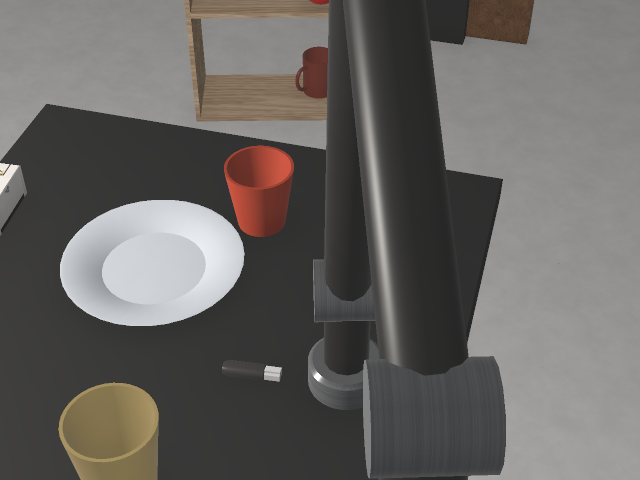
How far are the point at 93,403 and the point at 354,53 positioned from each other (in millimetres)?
457

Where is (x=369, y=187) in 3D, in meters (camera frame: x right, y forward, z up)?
(0.023, 0.484, 0.024)

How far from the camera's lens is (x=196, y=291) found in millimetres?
1048

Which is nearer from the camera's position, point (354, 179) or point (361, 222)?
point (354, 179)

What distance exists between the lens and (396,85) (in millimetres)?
485

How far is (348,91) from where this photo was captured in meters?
0.639

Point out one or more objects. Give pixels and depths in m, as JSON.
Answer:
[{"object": "plate", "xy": [152, 262], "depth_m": 1.085}]

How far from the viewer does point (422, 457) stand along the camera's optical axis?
448 mm

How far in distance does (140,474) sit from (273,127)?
1.891 metres

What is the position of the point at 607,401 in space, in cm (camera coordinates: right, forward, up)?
(55.2, 200.0, -31.0)

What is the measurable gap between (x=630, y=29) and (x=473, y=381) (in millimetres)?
2755

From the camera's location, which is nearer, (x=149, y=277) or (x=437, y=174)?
(x=437, y=174)

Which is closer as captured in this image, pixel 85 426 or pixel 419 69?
pixel 419 69

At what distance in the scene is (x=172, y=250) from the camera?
109.8 centimetres

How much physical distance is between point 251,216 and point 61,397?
27.4cm

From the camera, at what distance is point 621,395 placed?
2.010 meters

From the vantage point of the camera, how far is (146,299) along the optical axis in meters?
1.045

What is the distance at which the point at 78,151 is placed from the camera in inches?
48.45
